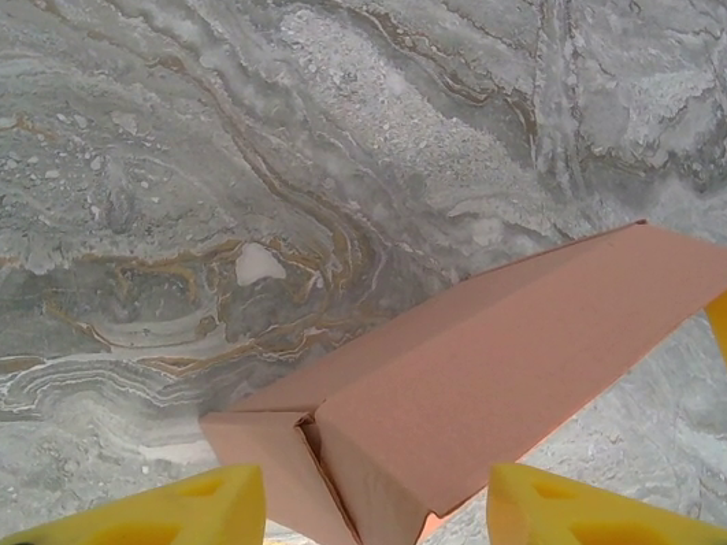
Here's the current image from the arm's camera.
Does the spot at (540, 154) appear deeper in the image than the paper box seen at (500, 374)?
yes
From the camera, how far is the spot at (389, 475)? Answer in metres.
Along the camera's viewing axis, the spot at (389, 475) is 0.109 m out.
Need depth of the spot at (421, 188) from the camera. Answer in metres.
In this image, the depth of the spot at (421, 188) is roughly 0.279 m.
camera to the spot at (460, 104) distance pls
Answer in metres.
Seen from the camera, the spot at (460, 104) lies at a depth of 0.305 m.
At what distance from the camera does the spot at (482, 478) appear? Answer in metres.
From where the picture was taken, the spot at (482, 478) is about 0.108 m away.
